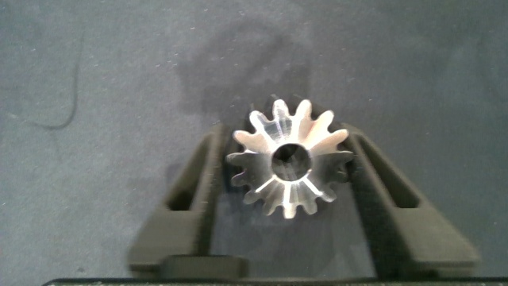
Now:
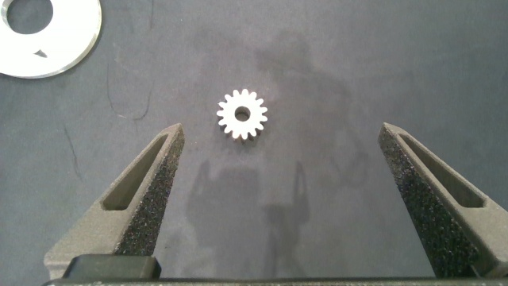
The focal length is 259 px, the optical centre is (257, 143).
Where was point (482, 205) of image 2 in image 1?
on the gripper
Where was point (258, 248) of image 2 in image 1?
out of view
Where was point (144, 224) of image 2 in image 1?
on the gripper
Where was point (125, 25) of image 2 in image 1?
out of view
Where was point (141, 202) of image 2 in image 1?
on the gripper
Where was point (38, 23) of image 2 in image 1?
out of view
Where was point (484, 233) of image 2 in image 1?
on the gripper
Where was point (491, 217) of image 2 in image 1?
on the gripper
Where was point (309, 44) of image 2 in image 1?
out of view
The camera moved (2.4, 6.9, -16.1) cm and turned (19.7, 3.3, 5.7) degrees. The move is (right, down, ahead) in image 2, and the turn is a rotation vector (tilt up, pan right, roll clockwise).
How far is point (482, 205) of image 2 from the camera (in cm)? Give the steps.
Same point in image 1: it moves with the camera, so can't triangulate
Depth by eye ≈ 7.9 cm
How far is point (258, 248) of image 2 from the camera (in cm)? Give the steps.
Same point in image 1: out of view, so can't triangulate
Depth by eye ≈ 27.3 cm
